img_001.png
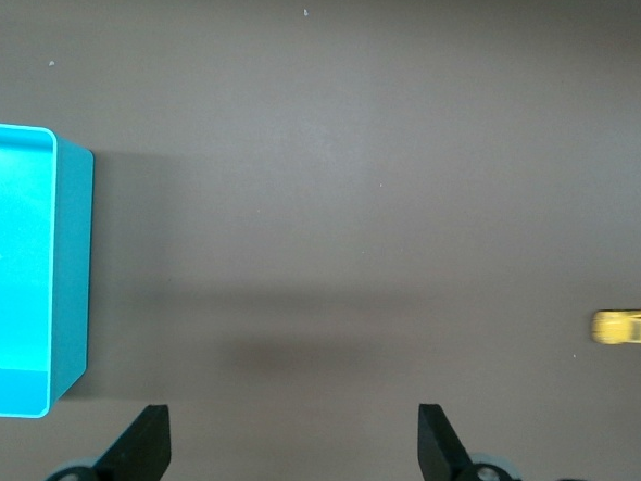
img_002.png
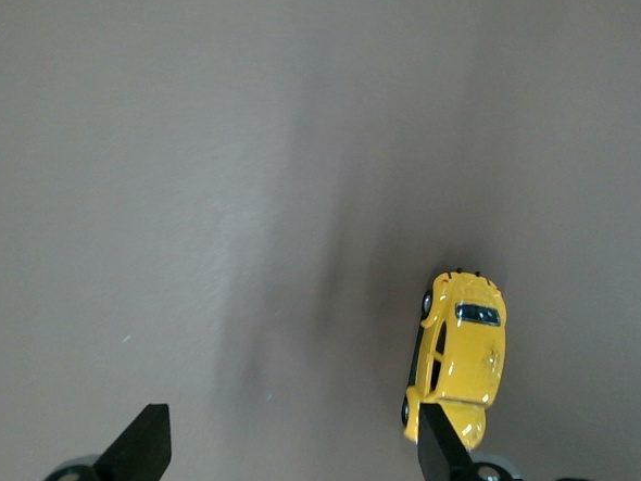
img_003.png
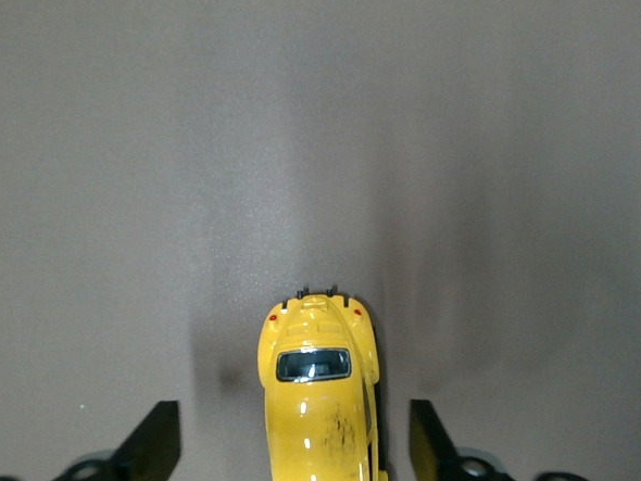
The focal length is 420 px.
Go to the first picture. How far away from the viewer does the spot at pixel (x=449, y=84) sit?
I'd estimate 557 mm.
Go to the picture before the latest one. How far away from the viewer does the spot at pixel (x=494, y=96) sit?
That's 263 mm.
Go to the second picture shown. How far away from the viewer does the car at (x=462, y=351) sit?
Somewhere near 230 mm.
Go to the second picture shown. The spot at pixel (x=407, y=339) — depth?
264 mm or so.
